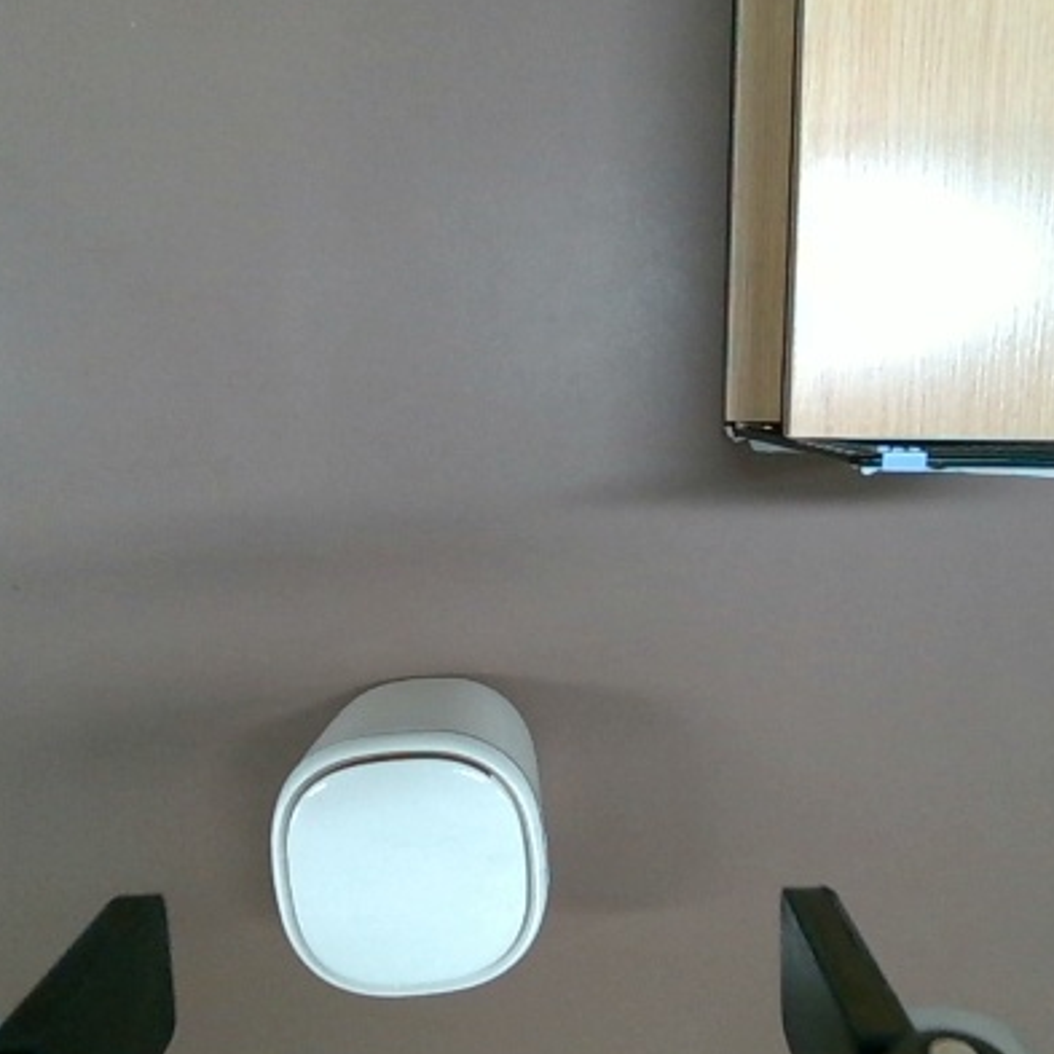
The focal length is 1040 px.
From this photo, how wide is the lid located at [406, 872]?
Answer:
around 125 millimeters
